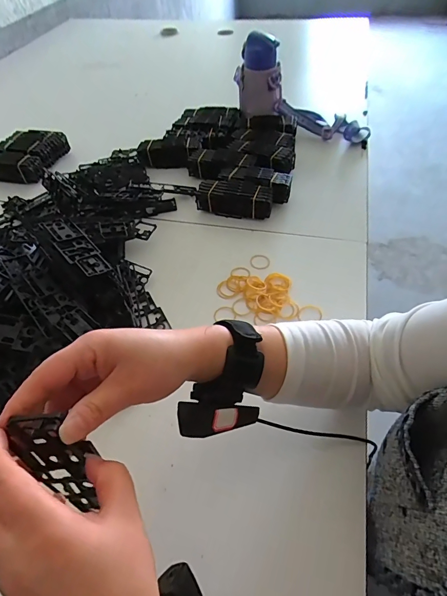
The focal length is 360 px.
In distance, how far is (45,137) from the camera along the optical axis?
2.529ft

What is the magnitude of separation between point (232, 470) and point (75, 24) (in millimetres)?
1673

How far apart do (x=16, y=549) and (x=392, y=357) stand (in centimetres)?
29.0

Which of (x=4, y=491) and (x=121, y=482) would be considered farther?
(x=121, y=482)

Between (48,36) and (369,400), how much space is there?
174.0 centimetres

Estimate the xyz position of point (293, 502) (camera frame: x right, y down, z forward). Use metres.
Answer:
(0.073, 0.213, 0.375)

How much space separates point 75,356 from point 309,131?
29.85 inches

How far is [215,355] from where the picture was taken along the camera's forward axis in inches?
10.95

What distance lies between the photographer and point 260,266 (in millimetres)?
546

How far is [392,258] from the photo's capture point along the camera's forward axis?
1641 millimetres

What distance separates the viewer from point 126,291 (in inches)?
18.90

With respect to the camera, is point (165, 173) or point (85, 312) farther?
point (165, 173)

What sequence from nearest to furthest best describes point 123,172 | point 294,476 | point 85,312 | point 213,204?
1. point 294,476
2. point 85,312
3. point 213,204
4. point 123,172

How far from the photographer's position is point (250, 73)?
75.8 centimetres

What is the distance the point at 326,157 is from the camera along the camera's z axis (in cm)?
74.8

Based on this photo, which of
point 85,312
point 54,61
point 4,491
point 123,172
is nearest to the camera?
point 4,491

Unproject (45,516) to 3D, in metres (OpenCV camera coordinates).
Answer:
(-0.090, 0.110, 0.182)

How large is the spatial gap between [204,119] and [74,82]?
1.127m

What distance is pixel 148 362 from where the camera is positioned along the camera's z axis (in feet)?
0.811

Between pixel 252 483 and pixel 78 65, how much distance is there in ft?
5.695

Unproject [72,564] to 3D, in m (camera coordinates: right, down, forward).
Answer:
(-0.075, 0.133, 0.179)

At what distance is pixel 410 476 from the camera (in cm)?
25.0

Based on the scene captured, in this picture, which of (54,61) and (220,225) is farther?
(54,61)
